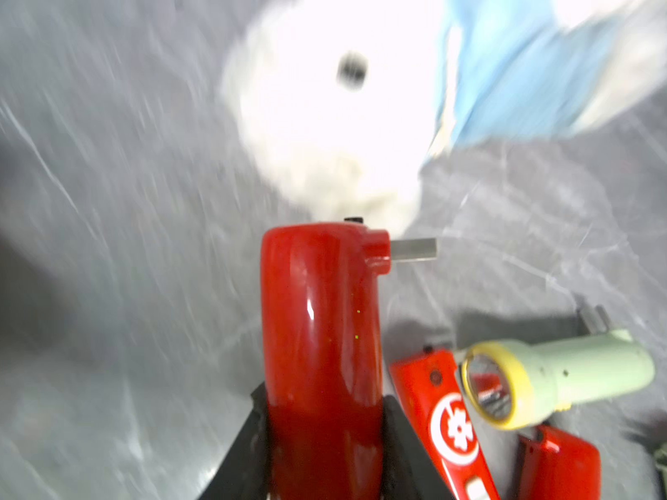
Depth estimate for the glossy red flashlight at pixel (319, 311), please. Depth: 69 mm.
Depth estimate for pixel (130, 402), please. Depth: 154 mm.
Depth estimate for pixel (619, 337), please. Depth: 193 mm.
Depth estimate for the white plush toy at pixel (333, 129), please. Depth: 138 mm.
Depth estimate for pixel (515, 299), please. Depth: 213 mm.
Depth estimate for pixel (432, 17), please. Depth: 130 mm.
